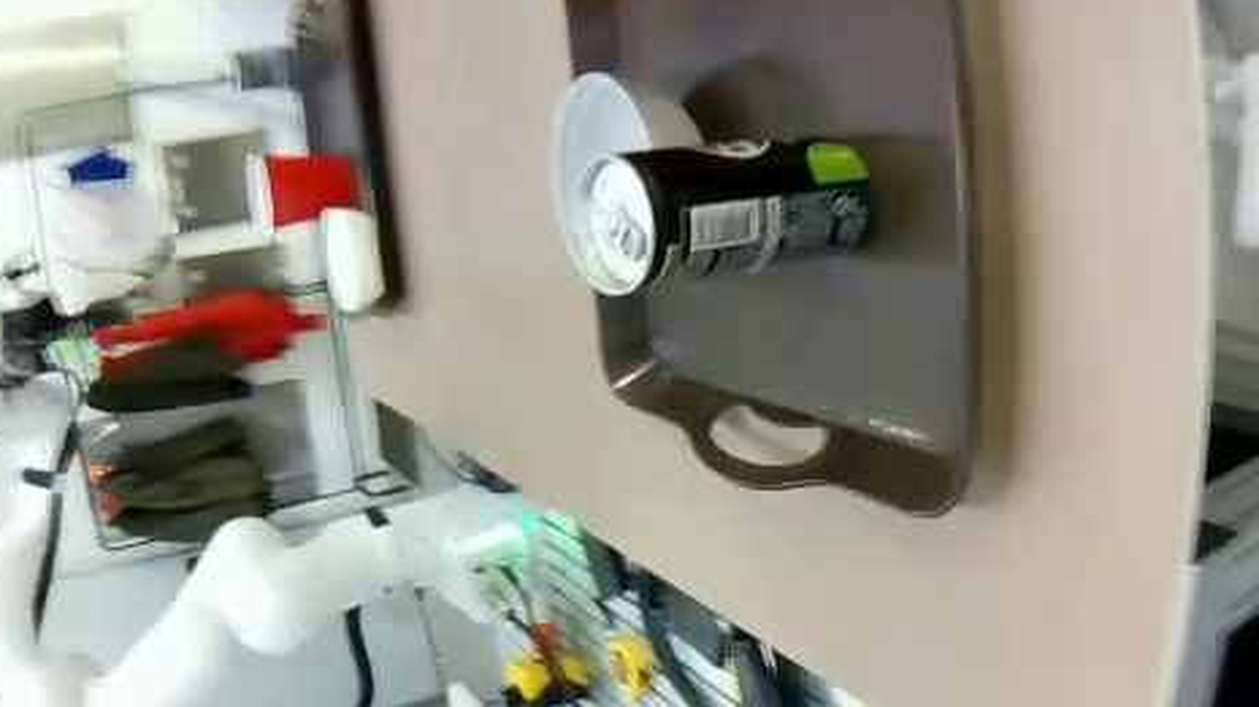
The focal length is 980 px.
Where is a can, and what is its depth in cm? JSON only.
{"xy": [724, 207], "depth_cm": 34.2}
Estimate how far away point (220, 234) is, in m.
4.101
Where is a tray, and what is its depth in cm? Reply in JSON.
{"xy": [827, 36], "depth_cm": 38.0}
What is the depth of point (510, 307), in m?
0.778
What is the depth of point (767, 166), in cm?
35.3
